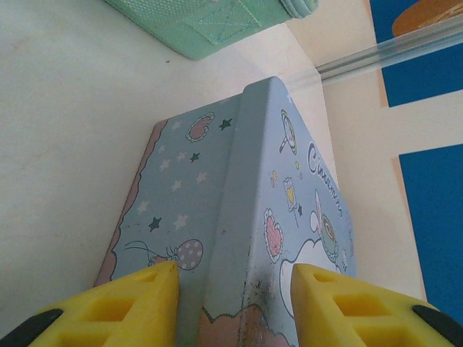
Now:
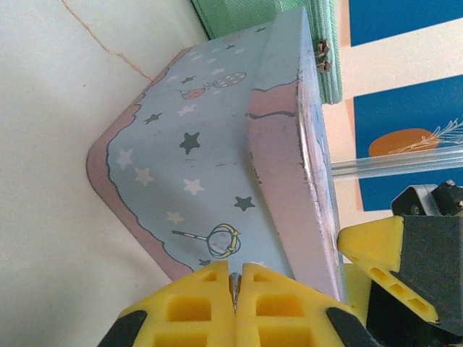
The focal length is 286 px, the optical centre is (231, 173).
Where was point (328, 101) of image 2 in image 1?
[293, 16]
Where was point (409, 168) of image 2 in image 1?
[446, 42]
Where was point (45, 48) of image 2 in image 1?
out of view
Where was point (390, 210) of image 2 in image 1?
[421, 101]
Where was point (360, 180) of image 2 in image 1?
[383, 69]
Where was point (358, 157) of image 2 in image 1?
[379, 41]
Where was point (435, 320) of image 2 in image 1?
out of view
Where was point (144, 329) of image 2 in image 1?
on the gripper
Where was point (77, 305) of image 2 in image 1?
out of view
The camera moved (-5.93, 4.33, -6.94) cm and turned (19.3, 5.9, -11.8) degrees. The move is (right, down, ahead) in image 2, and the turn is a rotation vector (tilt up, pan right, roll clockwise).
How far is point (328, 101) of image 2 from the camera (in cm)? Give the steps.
Match in image 1: (293, 16)
Lens distortion: small
Corrected for the turn = (293, 16) rotated by (-19.3, -5.9, 11.8) degrees = (276, 137)
Parallax in x = 276 - 328 = -52 px
Pixels from centre = 276 - 231 = 45 px
Depth = (focal length * move right - pixels from centre * move ahead) / parallax = (286 * (-5.93) - 45 * (-6.94)) / (-52) = (-1695.98 - (-312.3)) / (-52) = -1383.68 / (-52) = 26.6 cm
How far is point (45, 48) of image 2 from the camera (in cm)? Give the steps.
Match in image 1: out of view, so can't triangulate
Depth by eye ~ 8.8 cm
